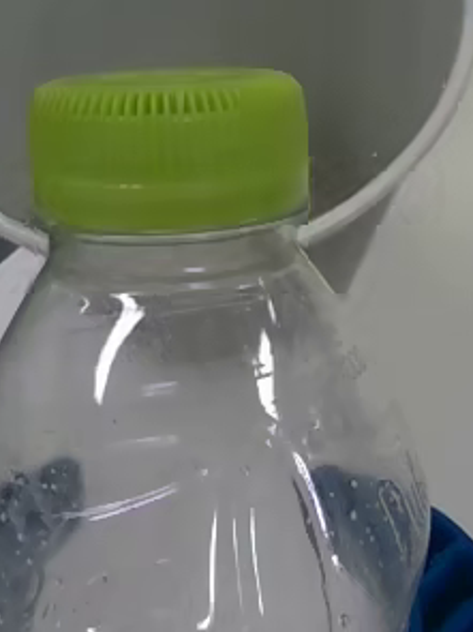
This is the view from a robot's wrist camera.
pixel column 279, row 63 vs pixel column 437, row 13 nearer	pixel column 437, row 13
which farther pixel column 369, row 286 vs pixel column 161, row 33	pixel column 369, row 286
sensor-to-pixel column 197, row 56 distance (millimetres)	436
pixel column 268, row 13 distance from viewpoint (millimetres)	406
pixel column 63, row 33 distance to camera (millimetres)	380
pixel column 369, row 286 to pixel column 279, row 63 dist (millimetres)	137
est. distance pixel column 161, row 33 to pixel column 197, row 56 (millimetres)	27
straight-line distance pixel column 268, row 13 to pixel column 437, row 13 (millimetres)	125
